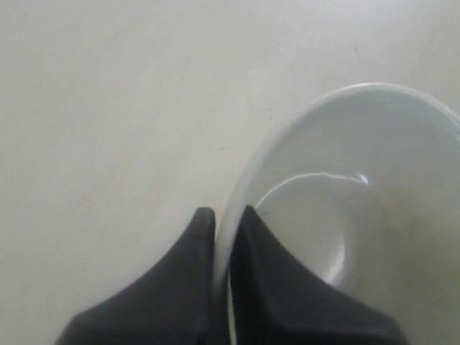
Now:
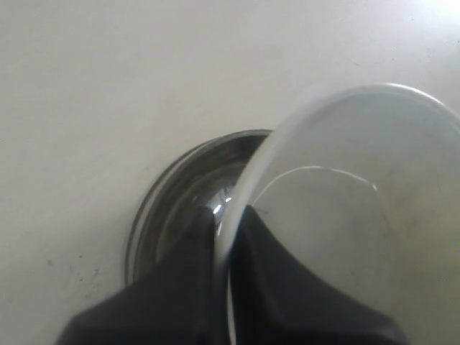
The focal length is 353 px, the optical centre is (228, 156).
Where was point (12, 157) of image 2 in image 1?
out of view
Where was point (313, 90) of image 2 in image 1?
[164, 209]
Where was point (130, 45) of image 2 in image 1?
out of view
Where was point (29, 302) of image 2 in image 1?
out of view
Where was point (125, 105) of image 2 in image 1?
out of view
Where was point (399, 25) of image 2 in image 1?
[262, 68]
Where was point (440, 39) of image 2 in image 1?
[326, 58]
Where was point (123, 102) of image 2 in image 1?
out of view
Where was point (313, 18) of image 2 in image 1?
[138, 117]
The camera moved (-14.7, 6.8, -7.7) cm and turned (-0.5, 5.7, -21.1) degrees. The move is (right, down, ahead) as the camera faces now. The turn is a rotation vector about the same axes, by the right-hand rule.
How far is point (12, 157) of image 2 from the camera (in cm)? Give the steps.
Match in image 1: out of view, so can't triangulate
Depth ≈ 21.6 cm
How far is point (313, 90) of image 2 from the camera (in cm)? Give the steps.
Match in image 1: (164, 209)
Lens distortion: small
With the camera's turn undone = (164, 209) rotated by (0.5, -5.7, 21.1) degrees = (113, 174)
Shift in x = 113 − 313 = -200 px
Pixels from centre = 113 − 228 = -115 px
Depth = (focal length × move right − pixels from centre × move ahead) / shift = (353 × (-14.7) − (-115) × (-7.7)) / (-200) = (-5189.1 − 885.5) / (-200) = -6074.6 / (-200) = 30.4 cm
